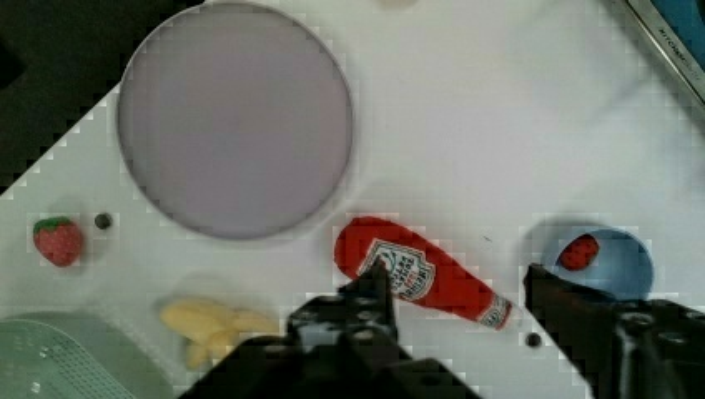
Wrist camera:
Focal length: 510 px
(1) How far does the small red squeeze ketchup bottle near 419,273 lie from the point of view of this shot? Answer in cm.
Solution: around 55.3 cm
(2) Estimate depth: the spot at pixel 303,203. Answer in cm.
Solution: around 56.6 cm
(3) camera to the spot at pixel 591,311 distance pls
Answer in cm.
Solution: around 13.8 cm
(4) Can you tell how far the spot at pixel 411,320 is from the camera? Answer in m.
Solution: around 0.571 m
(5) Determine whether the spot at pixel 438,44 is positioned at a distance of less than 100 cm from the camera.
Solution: yes
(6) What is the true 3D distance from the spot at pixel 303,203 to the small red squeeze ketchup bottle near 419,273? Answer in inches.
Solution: around 5.8 in
